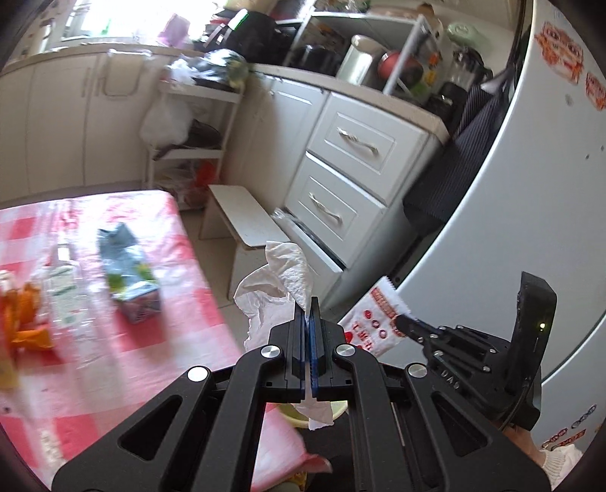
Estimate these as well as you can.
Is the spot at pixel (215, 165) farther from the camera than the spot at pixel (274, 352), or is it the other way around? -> I think the spot at pixel (215, 165).
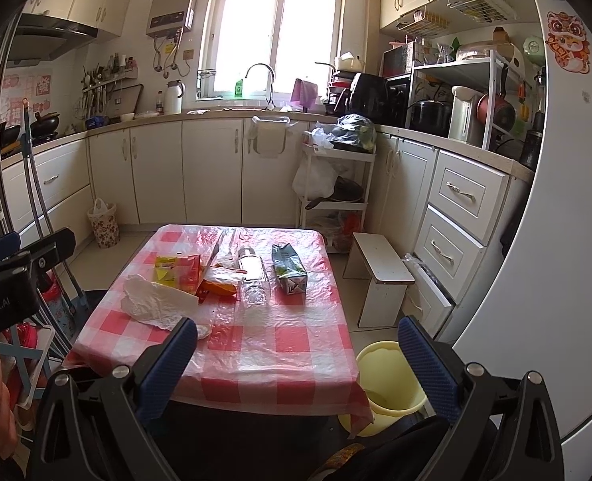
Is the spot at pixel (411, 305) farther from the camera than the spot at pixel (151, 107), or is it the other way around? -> I think the spot at pixel (151, 107).
